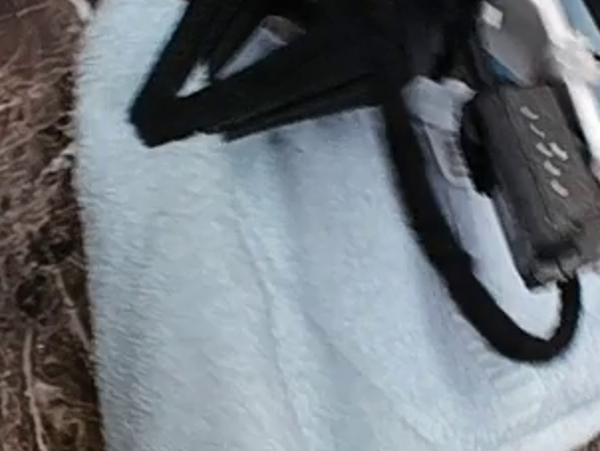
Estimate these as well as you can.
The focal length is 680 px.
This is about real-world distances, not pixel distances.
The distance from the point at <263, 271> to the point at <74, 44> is 4 in.
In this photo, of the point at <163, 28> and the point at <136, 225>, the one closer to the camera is the point at <136, 225>.
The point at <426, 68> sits 7 in from the camera.
